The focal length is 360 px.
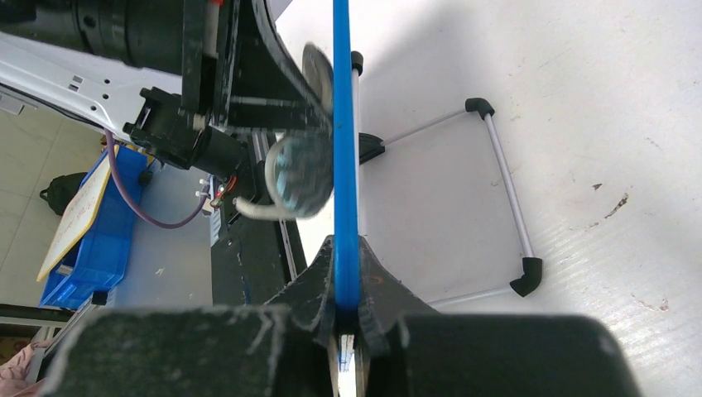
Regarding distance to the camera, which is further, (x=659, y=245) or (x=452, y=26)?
(x=452, y=26)

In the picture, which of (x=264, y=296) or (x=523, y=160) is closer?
(x=523, y=160)

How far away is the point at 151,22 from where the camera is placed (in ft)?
0.645

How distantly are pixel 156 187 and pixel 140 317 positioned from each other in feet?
2.524

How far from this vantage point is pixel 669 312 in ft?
0.558

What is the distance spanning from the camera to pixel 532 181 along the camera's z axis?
23.5 cm

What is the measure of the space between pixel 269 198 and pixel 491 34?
0.945 ft

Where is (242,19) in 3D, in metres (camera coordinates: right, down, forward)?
(-0.065, -0.108, 0.210)

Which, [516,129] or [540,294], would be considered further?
[516,129]

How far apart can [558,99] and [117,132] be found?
1.470 ft

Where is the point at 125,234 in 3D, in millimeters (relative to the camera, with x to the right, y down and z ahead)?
(-434, 63, 681)

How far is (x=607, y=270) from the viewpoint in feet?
0.628

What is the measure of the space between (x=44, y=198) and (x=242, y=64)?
2240mm

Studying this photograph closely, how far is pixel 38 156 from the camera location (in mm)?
1913

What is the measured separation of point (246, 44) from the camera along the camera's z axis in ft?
0.724

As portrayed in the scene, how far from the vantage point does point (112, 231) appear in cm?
66.6

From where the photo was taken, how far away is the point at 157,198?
68.0 centimetres

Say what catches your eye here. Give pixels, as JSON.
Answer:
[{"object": "wire stand", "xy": [511, 189]}]
